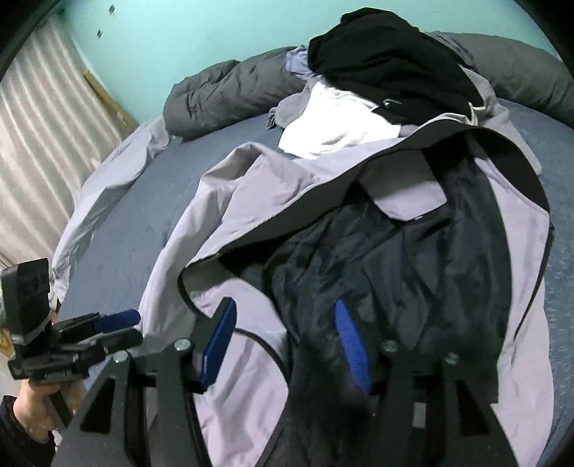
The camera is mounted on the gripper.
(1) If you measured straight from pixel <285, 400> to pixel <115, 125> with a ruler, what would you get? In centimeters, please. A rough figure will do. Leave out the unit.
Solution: 206
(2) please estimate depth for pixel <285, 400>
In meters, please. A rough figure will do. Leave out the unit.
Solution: 0.16
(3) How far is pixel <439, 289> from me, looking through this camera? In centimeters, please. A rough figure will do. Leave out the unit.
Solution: 17
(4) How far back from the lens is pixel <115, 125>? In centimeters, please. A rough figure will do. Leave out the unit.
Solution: 118
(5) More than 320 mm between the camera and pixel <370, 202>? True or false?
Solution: false
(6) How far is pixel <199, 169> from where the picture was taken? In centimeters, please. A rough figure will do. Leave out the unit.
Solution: 53
